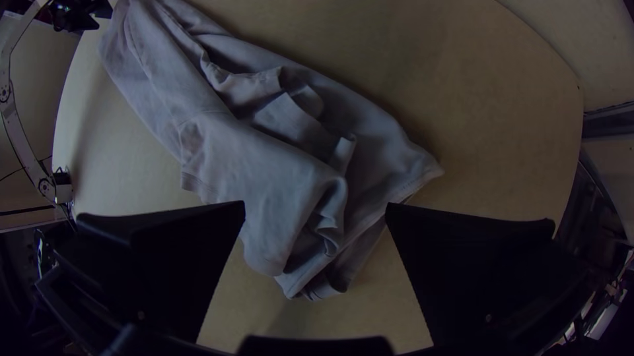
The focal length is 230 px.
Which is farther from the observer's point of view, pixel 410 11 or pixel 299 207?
pixel 410 11

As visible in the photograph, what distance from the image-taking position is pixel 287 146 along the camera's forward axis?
0.578 feet

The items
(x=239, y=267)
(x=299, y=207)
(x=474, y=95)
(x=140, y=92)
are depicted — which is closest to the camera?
(x=299, y=207)

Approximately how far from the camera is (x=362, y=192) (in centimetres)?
18.8

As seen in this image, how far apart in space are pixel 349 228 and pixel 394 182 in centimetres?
5.6

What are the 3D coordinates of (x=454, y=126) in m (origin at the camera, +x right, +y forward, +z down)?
(0.138, 0.196, -0.024)

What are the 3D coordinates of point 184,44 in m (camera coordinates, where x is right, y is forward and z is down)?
(-0.162, 0.224, -0.131)

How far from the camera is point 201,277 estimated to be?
0.214 ft

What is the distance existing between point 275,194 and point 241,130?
0.061 meters

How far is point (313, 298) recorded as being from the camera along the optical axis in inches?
7.71

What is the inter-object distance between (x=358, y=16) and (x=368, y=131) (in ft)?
0.427

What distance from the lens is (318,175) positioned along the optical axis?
0.162m

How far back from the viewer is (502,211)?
18.4 cm

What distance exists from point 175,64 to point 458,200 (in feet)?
1.125

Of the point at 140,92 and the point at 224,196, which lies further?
the point at 140,92

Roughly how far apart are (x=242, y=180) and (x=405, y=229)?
0.145 metres

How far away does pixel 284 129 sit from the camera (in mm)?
182

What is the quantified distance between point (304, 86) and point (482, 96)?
7.42 inches

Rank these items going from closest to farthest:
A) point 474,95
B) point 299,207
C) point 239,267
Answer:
point 299,207, point 474,95, point 239,267

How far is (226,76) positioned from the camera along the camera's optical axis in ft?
0.657

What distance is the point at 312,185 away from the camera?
16.2cm

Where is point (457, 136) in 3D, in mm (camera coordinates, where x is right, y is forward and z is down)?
(141, 196, -14)
